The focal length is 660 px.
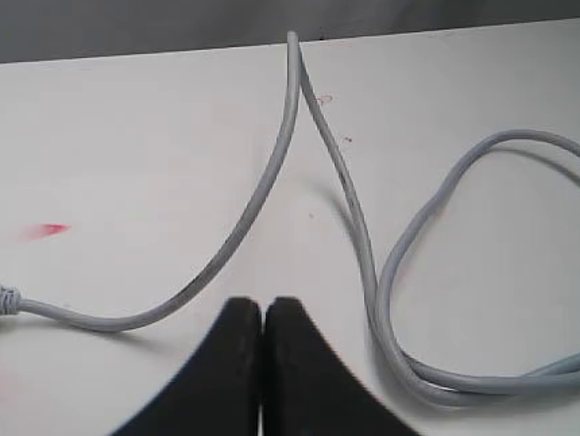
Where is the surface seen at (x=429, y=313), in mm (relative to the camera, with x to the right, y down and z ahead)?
(75, 52, 368)

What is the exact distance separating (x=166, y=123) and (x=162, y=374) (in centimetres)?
27.0

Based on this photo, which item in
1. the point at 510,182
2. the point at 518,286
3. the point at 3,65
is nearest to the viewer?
the point at 518,286

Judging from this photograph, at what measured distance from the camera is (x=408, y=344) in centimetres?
35.2

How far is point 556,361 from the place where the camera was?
33.6 centimetres

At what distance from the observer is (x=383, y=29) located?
3.191 feet

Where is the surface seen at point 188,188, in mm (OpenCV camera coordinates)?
(-73, -21, 474)

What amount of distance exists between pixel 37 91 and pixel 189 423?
60.4 cm

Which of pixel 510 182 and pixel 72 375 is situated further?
pixel 510 182

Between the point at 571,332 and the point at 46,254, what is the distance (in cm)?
30.9

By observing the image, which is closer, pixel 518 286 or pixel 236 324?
pixel 236 324

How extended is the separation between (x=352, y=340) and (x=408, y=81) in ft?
1.020

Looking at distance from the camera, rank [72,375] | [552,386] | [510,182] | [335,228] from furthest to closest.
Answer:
[510,182] → [335,228] → [72,375] → [552,386]

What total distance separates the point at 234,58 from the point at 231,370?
0.597 meters

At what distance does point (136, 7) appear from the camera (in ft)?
3.000

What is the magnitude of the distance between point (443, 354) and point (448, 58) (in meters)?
0.362

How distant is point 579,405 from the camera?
31.9 centimetres

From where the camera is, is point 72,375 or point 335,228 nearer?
point 72,375

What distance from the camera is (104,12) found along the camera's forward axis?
91.3cm

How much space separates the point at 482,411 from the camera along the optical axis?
1.044 ft

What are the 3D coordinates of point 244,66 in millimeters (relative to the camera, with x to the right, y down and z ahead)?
(-44, -147, 641)

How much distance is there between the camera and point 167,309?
1.159 feet

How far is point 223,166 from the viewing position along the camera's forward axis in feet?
1.625
